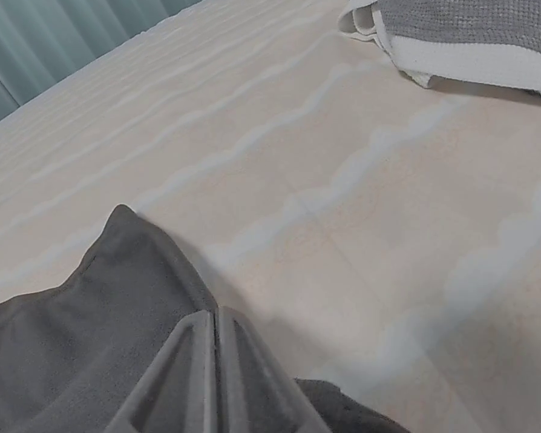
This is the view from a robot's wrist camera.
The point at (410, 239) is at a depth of 0.126 m.
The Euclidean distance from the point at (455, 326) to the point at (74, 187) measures 0.289 m.
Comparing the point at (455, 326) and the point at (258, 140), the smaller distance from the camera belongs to the point at (455, 326).
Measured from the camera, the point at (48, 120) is 0.481 m away.
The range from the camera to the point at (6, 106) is 1.027 m.
